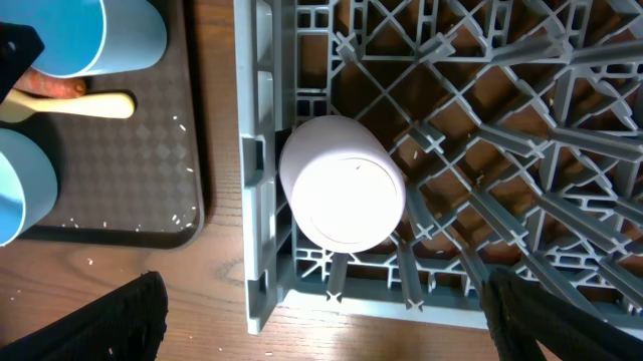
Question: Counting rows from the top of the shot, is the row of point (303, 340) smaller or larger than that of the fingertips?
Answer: larger

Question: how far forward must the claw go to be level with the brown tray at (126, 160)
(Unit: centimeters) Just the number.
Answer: 22.1

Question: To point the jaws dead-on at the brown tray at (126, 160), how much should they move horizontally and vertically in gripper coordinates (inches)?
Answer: left by 7.4; down by 1.7

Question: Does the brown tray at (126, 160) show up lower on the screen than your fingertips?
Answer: no

